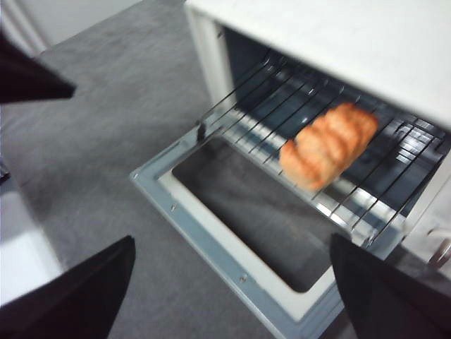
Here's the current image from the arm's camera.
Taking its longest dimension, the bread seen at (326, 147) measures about 106 millimetres.
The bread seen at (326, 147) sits 301 millimetres from the camera.
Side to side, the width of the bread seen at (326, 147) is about 55 millimetres.
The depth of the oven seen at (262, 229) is 392 millimetres.
